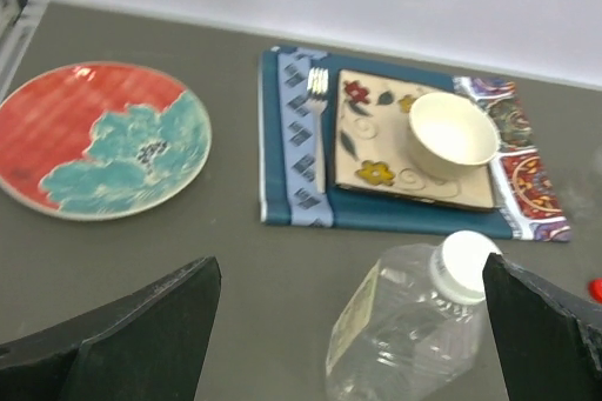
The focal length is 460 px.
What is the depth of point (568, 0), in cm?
71.5
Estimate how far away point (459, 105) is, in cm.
58.5
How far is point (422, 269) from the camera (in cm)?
27.4
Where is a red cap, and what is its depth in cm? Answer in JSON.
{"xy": [601, 288], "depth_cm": 55.4}
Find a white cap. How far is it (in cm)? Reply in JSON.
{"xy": [456, 262], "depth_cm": 25.6}
